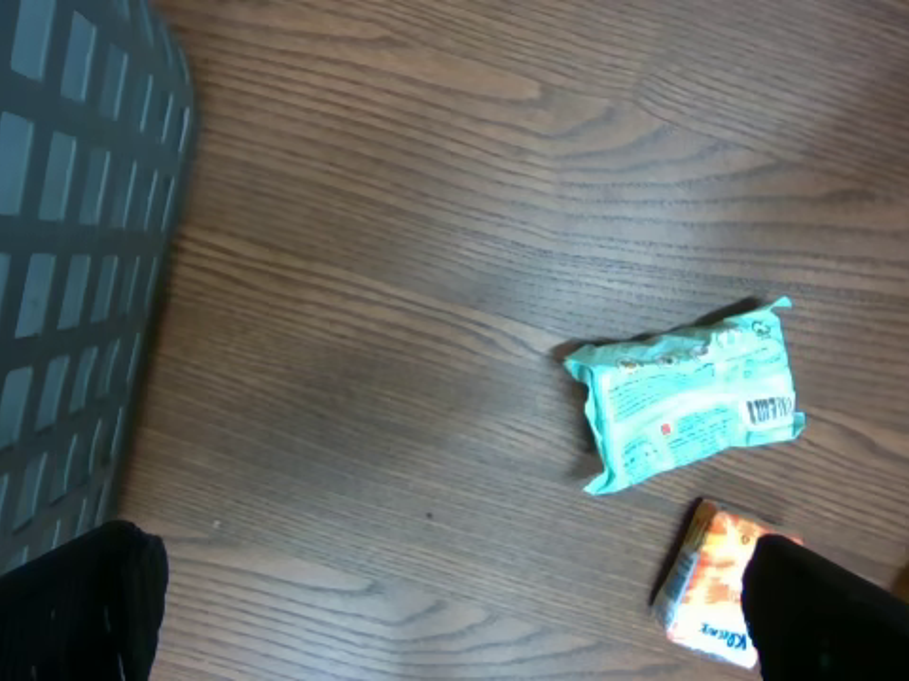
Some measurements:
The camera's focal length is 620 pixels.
**Question:** Which way, left or right, is the wrong direction to pan the camera to centre the barcode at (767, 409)?
a. left
b. right
**Answer:** a

**Question:** Suppose the robot wants the barcode to leave its view as fast as possible. Should it rotate the camera left or right?
a. right
b. left
**Answer:** b

